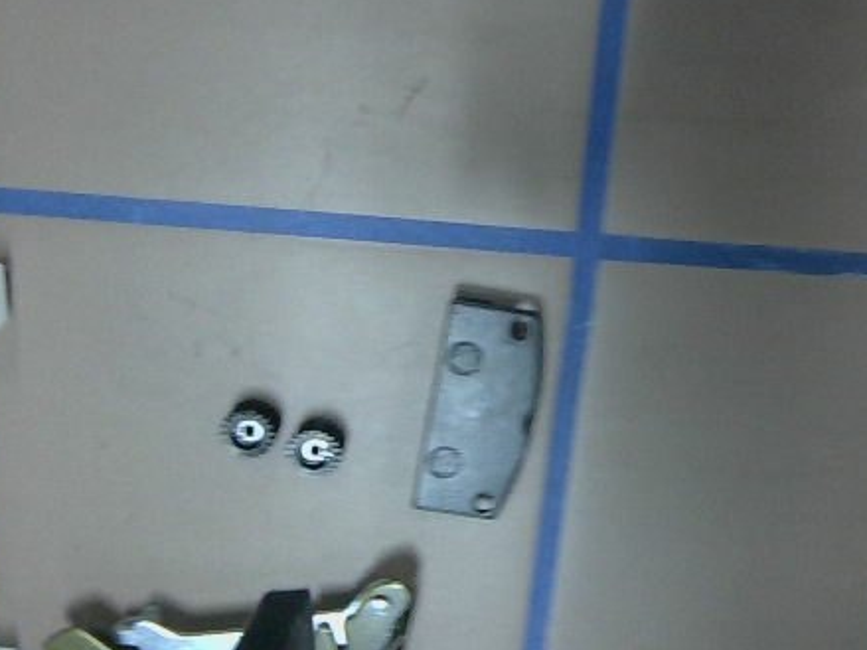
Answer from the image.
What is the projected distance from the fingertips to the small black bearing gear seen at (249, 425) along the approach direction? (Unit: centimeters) 20.3 cm
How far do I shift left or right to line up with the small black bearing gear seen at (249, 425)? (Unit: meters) left 0.120 m
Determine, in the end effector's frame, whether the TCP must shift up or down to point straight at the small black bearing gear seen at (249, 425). down
